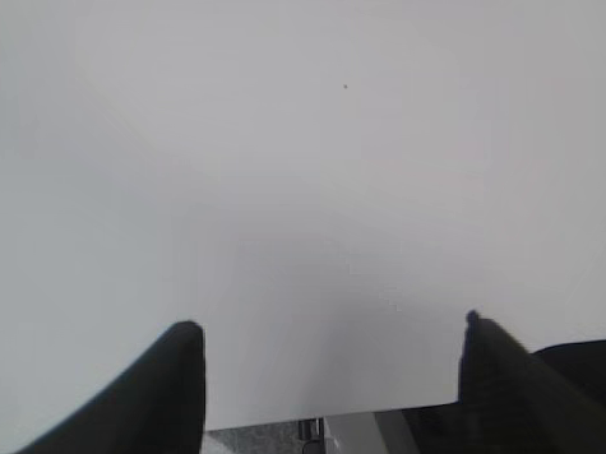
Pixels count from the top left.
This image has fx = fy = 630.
Q: camera to point (473, 412) longer than camera to point (508, 177)?
A: nope
Q: Under 240 millimeters from the camera, point (213, 55)?
A: nope
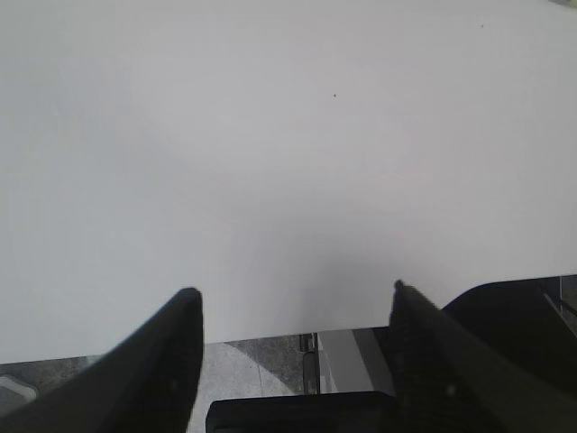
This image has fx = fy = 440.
Q: Under 400 millimeters from the camera, point (301, 54)?
A: yep
